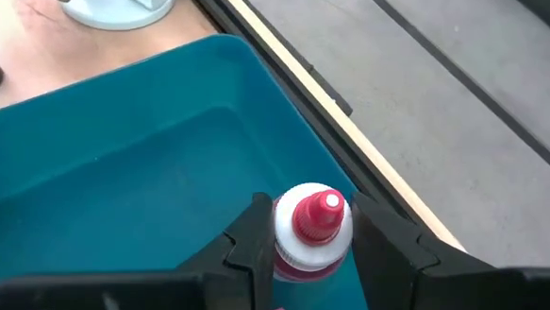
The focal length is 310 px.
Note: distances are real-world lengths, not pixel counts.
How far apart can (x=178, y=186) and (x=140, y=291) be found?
19.7 cm

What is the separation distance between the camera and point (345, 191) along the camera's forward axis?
0.181 metres

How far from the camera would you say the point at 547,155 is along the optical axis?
4.625 feet

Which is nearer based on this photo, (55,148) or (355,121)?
(55,148)

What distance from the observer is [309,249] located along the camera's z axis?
9.6 cm

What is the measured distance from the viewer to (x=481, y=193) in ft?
4.138

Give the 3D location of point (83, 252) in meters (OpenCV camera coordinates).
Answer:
(-0.123, 0.063, 0.197)

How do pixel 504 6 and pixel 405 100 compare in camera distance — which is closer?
pixel 405 100

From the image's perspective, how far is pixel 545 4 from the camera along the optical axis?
6.180 ft

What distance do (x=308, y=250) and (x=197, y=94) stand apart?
0.563 ft

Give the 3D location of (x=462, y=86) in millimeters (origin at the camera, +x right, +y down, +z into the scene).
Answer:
(964, -351, 1532)

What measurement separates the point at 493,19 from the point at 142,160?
7.646 feet

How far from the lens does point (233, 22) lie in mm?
285

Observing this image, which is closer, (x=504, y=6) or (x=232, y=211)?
(x=232, y=211)

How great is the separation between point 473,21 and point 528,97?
575mm

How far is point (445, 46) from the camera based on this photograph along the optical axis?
5.423 feet

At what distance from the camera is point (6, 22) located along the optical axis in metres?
0.261
